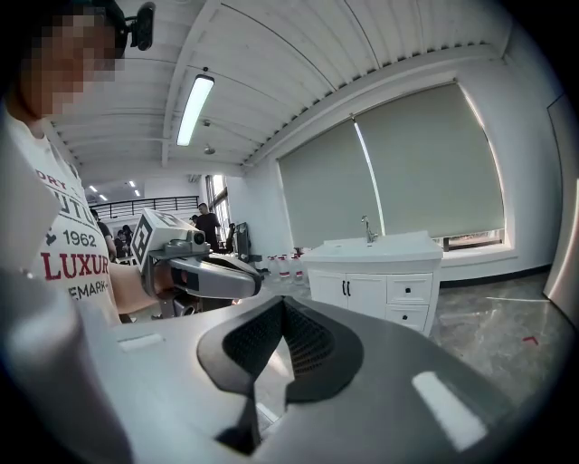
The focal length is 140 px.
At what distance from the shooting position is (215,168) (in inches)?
115.82

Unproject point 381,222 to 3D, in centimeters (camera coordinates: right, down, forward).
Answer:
(136.7, -10.5, 178.0)

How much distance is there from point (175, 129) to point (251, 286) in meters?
2.869

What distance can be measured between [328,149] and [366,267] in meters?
2.076

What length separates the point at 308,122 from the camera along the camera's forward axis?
200.0cm

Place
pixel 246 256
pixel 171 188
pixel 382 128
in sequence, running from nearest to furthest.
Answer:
pixel 382 128 < pixel 246 256 < pixel 171 188

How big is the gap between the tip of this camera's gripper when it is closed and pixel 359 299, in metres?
1.107

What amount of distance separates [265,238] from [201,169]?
226.2 centimetres

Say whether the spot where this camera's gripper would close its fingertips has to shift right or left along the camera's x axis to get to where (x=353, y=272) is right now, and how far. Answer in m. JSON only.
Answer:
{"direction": "right", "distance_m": 0.492}

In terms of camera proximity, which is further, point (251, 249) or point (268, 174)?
point (251, 249)

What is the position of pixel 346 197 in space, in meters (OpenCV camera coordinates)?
(0.942, -0.523, 2.063)

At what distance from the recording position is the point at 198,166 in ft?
8.624

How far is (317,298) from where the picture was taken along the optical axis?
1.188 m

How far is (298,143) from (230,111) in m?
1.355

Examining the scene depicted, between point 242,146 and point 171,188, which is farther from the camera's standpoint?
point 171,188

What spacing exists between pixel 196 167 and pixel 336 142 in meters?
2.958

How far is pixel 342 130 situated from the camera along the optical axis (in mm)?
1878

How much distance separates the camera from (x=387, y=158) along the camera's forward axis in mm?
1557

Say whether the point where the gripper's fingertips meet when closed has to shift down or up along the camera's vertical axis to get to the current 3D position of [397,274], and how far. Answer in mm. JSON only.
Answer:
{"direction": "down", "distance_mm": 238}

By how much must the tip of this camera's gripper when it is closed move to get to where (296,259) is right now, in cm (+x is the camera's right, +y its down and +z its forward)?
(15.4, 50.1, 237.3)

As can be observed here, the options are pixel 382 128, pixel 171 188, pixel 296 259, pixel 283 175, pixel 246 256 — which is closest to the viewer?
pixel 382 128

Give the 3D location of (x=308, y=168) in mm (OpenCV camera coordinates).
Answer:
(374, -1168, 2448)

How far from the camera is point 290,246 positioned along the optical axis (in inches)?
116.16

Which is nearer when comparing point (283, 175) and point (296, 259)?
point (296, 259)

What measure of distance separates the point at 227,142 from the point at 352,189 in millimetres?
2555

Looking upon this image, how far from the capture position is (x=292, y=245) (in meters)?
2.985

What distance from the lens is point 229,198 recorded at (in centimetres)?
429.6
